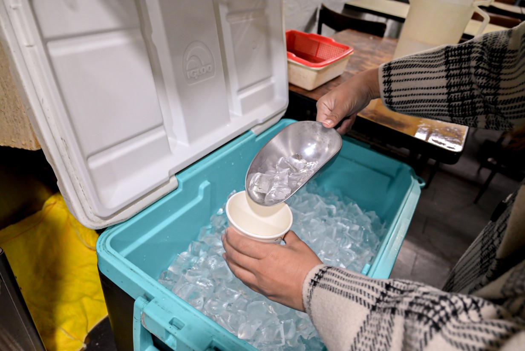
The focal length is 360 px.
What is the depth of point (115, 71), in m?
0.391
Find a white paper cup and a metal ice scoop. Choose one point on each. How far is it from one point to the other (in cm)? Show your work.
White paper cup: pixel (258, 219), depth ≈ 50.0 cm
Metal ice scoop: pixel (292, 158), depth ≈ 51.0 cm
Offset across the image ≈ 9.6 cm
Depth offset = 51.0 − 50.0 = 1.0 cm
Total distance = √(offset across the image² + depth offset²) = √(9.6² + 1.0²) = 9.7 cm
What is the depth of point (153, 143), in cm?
44.9
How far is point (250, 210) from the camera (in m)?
0.501
